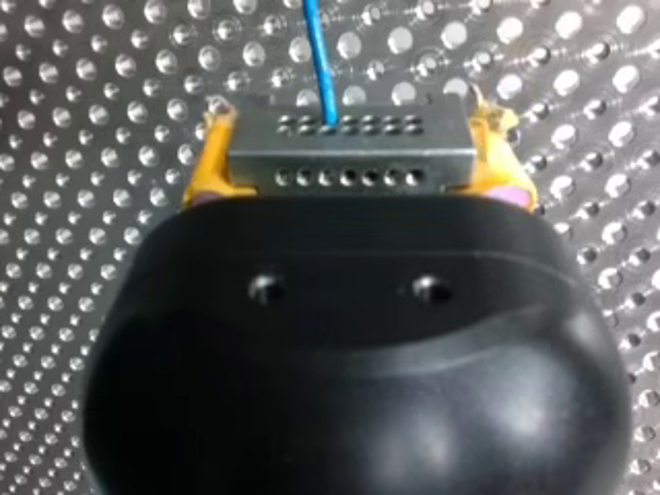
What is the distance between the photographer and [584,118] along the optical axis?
0.23 m

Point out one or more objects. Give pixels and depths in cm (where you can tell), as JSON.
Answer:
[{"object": "blue cable", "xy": [320, 52]}, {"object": "grey connector", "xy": [351, 157], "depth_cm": 12.1}]

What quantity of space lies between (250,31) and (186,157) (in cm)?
6.6

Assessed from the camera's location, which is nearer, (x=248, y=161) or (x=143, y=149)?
(x=248, y=161)

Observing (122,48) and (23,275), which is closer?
(122,48)

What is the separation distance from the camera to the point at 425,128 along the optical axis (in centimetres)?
12.6

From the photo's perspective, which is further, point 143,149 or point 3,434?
point 3,434

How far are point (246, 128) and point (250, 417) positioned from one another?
0.248ft

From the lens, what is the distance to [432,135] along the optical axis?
124mm

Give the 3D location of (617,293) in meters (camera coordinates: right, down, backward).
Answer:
(0.120, 0.019, -0.260)

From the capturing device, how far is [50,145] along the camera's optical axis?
11.78 inches

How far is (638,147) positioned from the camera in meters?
0.23

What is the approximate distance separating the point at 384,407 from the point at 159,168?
0.808ft

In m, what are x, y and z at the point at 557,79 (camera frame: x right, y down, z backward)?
(0.084, -0.062, -0.230)

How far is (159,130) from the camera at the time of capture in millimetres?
282

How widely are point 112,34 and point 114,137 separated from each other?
46 millimetres

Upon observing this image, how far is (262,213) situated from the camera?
0.286 feet

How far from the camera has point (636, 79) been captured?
8.82 inches
